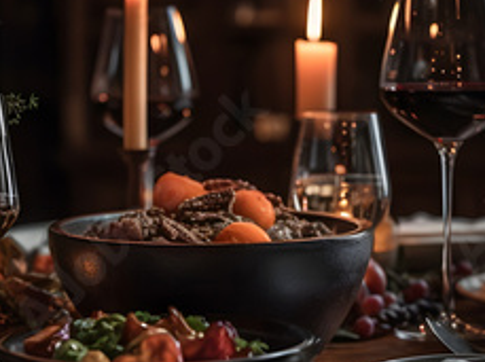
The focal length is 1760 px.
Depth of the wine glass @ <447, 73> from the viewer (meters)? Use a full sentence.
The wine glass @ <447, 73> appears at a camera distance of 1.265 meters.

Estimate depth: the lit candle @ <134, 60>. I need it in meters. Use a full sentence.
The lit candle @ <134, 60> has a depth from the camera of 1.350 meters.

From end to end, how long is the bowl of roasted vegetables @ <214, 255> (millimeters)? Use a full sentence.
Along its longest axis, the bowl of roasted vegetables @ <214, 255> measures 205 millimeters.

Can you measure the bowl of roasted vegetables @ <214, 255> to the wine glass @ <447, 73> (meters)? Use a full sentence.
The distance separating the bowl of roasted vegetables @ <214, 255> and the wine glass @ <447, 73> is roughly 0.258 meters.

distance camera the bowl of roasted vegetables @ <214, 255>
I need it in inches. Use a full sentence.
The bowl of roasted vegetables @ <214, 255> is at a depth of 44.1 inches.

